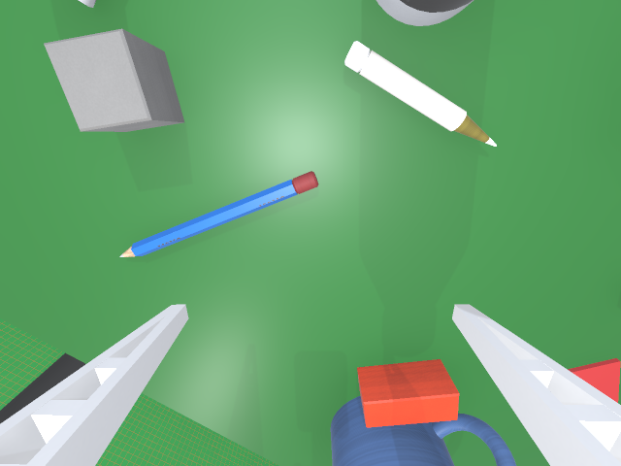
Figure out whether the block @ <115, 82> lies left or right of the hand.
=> left
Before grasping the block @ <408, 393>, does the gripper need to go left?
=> no
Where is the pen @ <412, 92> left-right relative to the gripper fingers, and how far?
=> 1.7 inches to the right
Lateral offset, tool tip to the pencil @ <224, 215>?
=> 2.0 inches to the left
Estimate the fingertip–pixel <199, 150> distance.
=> 4.3 inches
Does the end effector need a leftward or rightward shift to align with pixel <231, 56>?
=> left
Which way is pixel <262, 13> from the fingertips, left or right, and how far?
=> 1.0 inches to the left
